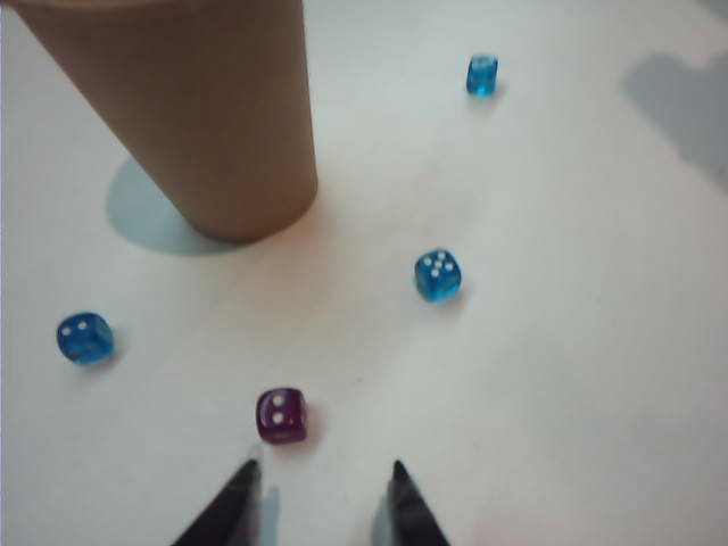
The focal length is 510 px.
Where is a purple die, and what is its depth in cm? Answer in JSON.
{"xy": [281, 406], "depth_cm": 13.7}
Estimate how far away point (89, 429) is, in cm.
15.1
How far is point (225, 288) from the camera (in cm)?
17.5
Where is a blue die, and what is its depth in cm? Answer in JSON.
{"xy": [84, 336], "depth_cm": 15.6}
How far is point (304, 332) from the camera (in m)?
0.163
